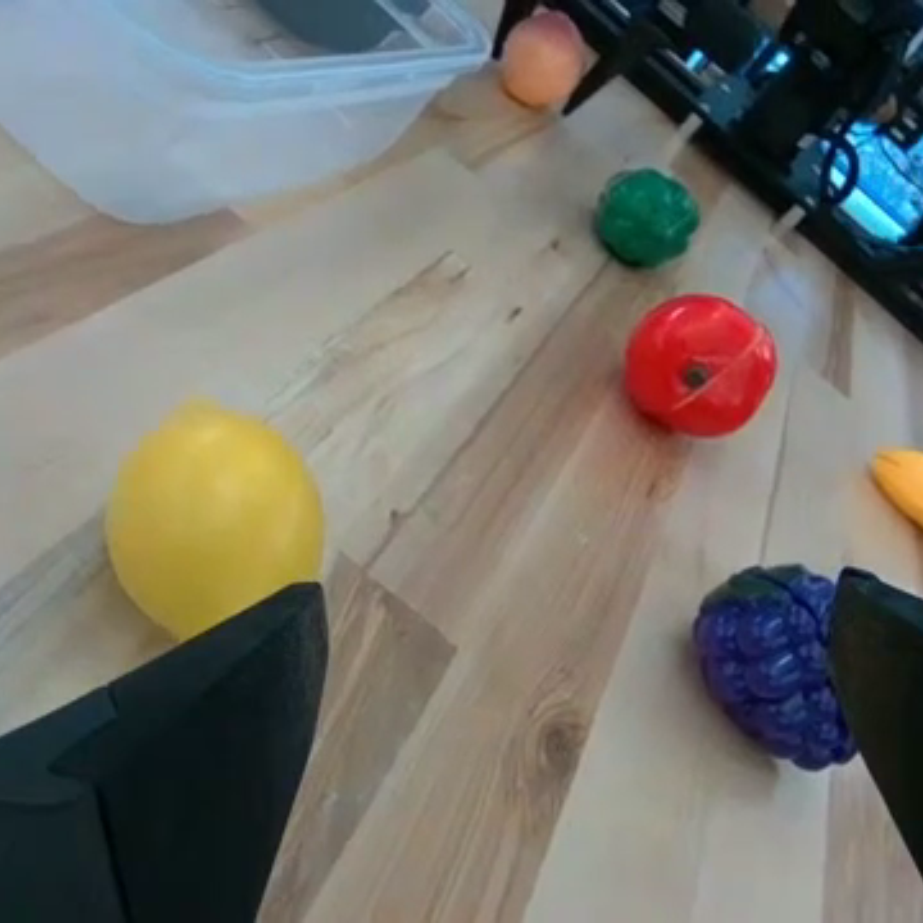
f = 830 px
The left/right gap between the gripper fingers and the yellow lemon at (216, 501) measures 6.3 centimeters left.
